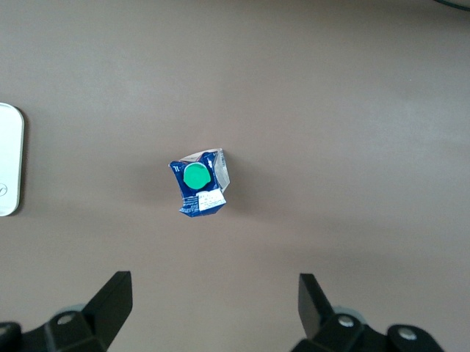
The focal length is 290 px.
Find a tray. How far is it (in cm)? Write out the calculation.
Pixel: (9, 162)
Opposite edges: (12, 106), (12, 213)
Span in pixels = 213 - 106 = 107 px
Actual span: about 20.8 cm
Depth = focal length * actual span / span in pixels = 290 * 20.8 / 107 = 56.4 cm
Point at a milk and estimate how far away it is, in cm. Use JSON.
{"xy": [200, 184], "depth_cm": 36.3}
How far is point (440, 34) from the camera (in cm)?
52.5
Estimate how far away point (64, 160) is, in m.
0.554
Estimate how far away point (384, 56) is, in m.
0.530
